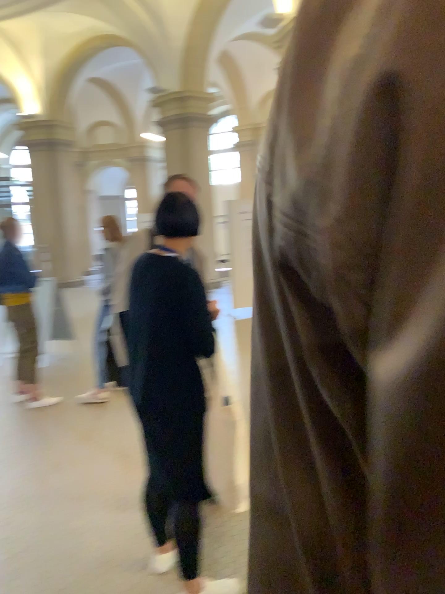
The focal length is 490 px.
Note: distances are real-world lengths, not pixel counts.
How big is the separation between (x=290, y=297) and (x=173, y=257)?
1661mm

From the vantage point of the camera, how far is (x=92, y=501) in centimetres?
275

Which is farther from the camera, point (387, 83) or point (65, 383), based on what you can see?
point (65, 383)

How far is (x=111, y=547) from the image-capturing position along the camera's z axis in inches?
92.2

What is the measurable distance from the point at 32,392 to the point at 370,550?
183 inches

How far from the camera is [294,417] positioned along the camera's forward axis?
0.24m

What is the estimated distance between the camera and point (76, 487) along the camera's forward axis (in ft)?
9.55

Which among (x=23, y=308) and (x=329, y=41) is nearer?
(x=329, y=41)

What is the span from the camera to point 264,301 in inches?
9.5

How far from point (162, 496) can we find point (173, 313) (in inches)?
30.7

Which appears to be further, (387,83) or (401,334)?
(401,334)

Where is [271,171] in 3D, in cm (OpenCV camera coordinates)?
(2, -5, 20)

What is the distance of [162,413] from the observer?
1858 mm

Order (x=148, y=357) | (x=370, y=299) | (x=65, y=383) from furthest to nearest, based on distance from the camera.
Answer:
(x=65, y=383), (x=148, y=357), (x=370, y=299)

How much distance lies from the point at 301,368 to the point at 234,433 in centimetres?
173

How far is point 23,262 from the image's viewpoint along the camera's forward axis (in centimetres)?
432

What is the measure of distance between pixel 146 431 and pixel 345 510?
182 cm

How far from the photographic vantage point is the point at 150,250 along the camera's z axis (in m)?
1.91

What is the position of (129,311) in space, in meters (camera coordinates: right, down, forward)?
(-0.36, 0.06, 1.92)

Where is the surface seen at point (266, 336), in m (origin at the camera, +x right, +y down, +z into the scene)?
(0.02, 0.02, 0.26)

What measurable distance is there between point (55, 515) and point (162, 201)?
5.97 ft

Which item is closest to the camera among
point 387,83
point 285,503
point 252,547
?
point 387,83

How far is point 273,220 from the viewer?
182mm
